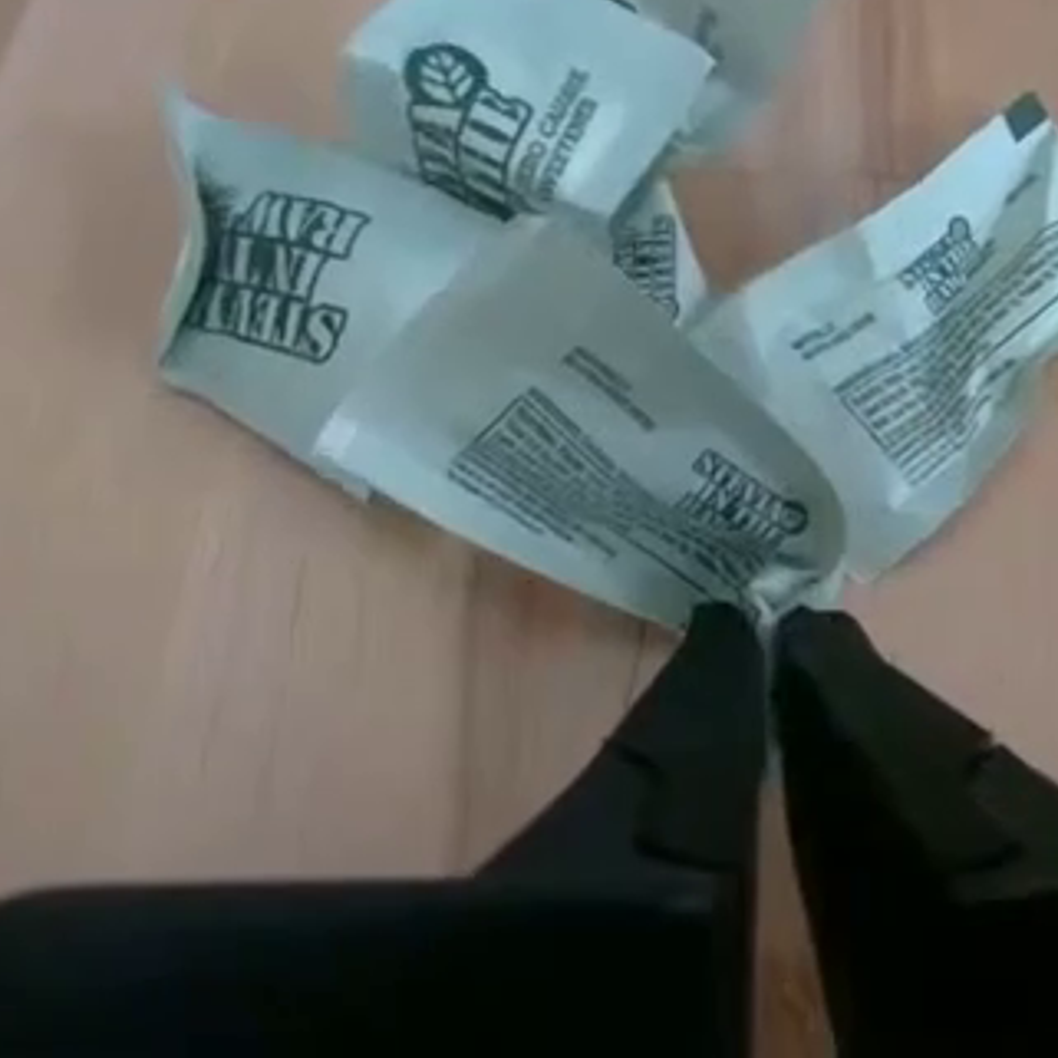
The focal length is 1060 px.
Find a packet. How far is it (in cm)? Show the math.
Pixel: (522, 90)
Endpoints: (370, 20), (657, 161)
Size in the image = √((657 − 370)² + (161 − 20)²) = 320 px
Real size ≈ 3.6 cm
Depth = focal length × real size ÷ size in the image = 1060 × 3.6 ÷ 320 = 11.9 cm
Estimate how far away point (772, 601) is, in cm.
11.2
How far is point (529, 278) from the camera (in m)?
0.107
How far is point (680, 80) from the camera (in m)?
0.118
